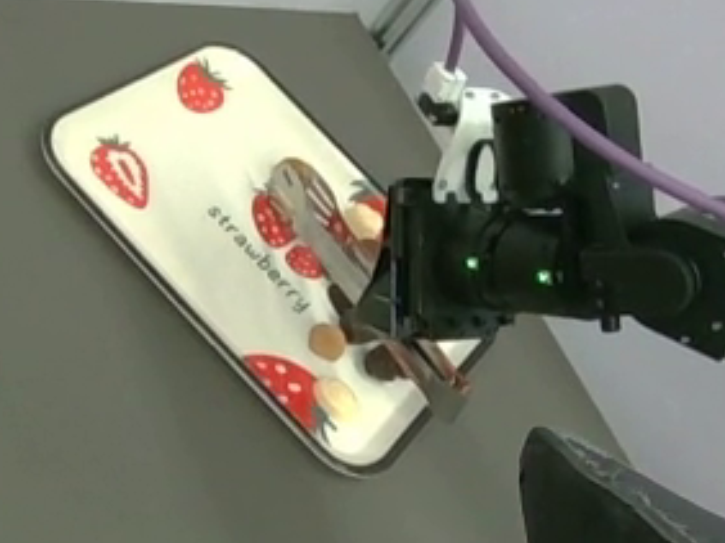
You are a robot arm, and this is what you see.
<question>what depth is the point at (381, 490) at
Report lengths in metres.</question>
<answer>Depth: 0.720 metres.</answer>
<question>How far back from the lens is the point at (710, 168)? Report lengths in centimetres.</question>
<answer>Depth: 88.6 centimetres.</answer>
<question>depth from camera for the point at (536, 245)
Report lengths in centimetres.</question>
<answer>It's about 54.9 centimetres away.</answer>
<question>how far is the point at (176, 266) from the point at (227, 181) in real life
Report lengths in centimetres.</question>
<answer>About 11.1 centimetres apart.</answer>
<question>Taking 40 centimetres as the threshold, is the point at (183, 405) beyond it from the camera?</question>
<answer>Yes</answer>
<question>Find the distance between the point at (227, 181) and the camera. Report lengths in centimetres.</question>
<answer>That's 81.0 centimetres.</answer>
